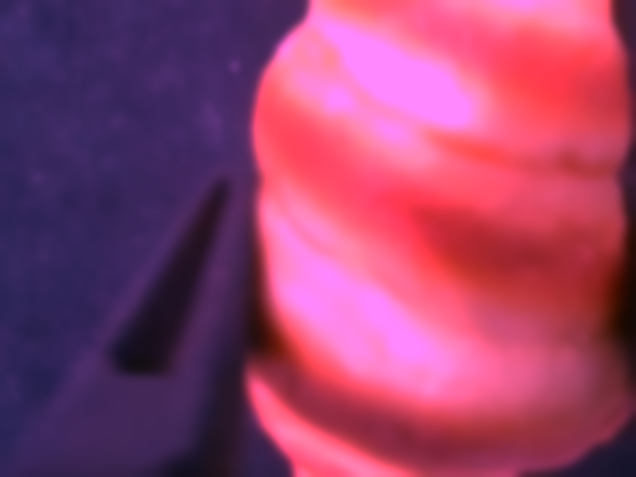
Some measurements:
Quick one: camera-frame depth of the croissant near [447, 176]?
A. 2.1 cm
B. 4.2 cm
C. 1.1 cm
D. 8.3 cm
D.
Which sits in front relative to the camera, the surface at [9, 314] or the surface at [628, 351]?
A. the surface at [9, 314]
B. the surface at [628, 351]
B.
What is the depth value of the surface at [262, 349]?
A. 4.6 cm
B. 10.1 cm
B.
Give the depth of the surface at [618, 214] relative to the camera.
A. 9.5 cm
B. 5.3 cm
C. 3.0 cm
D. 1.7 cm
A.
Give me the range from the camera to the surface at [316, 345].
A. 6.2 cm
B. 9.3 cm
B.
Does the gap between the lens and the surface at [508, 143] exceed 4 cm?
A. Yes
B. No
A.
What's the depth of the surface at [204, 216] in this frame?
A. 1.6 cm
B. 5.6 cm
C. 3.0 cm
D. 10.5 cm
D.
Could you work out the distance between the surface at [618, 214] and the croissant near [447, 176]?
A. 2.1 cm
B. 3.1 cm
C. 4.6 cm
B.
